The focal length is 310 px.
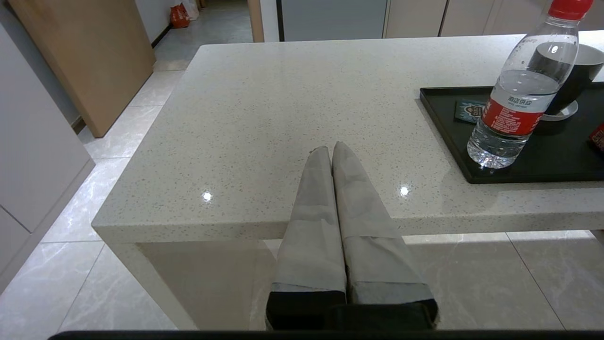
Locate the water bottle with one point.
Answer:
[519,95]

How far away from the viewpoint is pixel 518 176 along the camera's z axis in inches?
15.98

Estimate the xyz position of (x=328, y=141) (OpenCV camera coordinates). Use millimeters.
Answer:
(41, -54, 491)

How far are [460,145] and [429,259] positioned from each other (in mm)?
928

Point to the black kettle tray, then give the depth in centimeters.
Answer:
(519, 176), 40.6 centimeters

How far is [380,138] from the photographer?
49.5 centimetres

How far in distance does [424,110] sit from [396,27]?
1635 mm

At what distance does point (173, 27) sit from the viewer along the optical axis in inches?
147.76

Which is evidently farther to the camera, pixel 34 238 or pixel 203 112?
pixel 34 238

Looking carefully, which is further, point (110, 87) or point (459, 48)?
point (110, 87)

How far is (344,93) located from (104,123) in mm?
1987

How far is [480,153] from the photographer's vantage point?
425 mm

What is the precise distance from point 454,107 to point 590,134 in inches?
7.73

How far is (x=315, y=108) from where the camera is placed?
0.56m

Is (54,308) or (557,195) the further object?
(54,308)

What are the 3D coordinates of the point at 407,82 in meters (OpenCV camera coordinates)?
(0.218, -0.192, 0.630)

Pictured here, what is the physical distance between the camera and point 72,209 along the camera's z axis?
1.54 meters

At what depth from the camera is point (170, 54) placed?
10.328 ft

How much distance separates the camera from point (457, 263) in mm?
1241
